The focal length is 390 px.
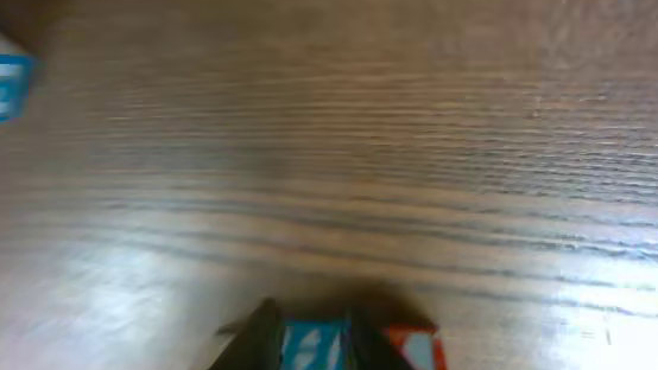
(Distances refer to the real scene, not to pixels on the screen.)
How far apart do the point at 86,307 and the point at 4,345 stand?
2.56 inches

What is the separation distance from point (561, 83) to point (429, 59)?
37 mm

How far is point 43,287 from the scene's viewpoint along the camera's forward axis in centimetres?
17.3

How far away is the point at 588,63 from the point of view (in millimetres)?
109

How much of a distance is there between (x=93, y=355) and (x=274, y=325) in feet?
0.497

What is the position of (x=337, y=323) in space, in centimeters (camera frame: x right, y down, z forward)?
(0.3, 5.2, 14.7)

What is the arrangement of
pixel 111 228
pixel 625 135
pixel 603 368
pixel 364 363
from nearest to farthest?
1. pixel 364 363
2. pixel 625 135
3. pixel 603 368
4. pixel 111 228

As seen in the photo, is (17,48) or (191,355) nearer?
(17,48)

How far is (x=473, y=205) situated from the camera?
12.6cm

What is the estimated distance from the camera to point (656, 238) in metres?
0.119

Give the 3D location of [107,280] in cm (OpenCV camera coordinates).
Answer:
(-9.7, 4.2, 16.4)

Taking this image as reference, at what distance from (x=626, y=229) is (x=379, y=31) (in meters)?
0.095

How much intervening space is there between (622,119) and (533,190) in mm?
30

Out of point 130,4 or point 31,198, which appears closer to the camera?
point 130,4

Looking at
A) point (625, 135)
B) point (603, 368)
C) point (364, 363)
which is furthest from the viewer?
point (603, 368)

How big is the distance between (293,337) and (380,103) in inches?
3.48

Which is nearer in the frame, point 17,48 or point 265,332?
point 265,332

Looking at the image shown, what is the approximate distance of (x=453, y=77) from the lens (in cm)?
11.6

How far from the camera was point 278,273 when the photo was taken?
14.7cm

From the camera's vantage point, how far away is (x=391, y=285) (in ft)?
0.457

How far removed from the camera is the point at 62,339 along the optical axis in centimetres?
18.1

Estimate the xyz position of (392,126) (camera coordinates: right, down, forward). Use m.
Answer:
(0.020, -0.019, 0.124)

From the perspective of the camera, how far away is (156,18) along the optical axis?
0.127 meters
